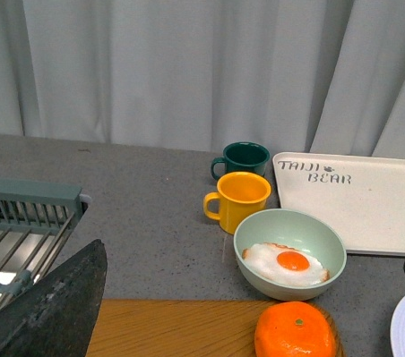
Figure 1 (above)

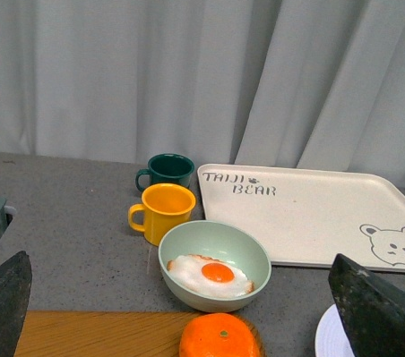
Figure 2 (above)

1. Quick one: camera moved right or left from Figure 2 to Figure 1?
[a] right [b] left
[b] left
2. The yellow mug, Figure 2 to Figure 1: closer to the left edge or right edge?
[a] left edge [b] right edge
[b] right edge
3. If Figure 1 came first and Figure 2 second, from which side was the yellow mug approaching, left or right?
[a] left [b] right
[b] right
